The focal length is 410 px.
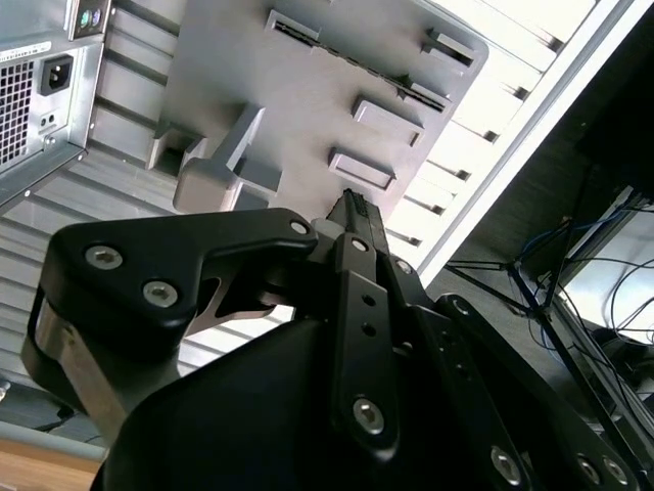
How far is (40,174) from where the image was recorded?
11.52 inches

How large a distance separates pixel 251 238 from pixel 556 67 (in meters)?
0.32

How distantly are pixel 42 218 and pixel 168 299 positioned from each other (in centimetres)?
40.2

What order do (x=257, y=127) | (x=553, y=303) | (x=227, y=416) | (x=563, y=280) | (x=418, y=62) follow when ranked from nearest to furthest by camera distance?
(x=227, y=416) < (x=418, y=62) < (x=257, y=127) < (x=553, y=303) < (x=563, y=280)

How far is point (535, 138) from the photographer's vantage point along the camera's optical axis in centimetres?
34.2

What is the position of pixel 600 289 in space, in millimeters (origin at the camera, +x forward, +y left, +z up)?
(1291, -884, -154)

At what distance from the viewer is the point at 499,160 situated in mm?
356

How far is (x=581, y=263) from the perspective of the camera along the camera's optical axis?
48.31 inches

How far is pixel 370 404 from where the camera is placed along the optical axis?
0.07m

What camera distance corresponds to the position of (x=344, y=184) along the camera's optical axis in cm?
36.1

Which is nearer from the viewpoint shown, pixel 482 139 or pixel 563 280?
pixel 482 139

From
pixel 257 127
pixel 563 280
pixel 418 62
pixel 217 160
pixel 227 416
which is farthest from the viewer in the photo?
pixel 563 280

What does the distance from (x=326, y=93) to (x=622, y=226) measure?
3.988 ft

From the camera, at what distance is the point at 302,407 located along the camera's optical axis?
2.75 inches

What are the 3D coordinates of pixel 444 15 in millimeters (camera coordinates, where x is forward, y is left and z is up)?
(292, -86, 164)

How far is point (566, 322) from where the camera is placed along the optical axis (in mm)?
1127

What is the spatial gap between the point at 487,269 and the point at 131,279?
4.592 feet

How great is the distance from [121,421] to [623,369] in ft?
6.69

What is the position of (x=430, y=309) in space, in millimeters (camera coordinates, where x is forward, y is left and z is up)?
(117, -30, -19)

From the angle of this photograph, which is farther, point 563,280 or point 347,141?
point 563,280

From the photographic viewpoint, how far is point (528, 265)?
130.7cm

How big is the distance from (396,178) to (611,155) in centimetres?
101.7
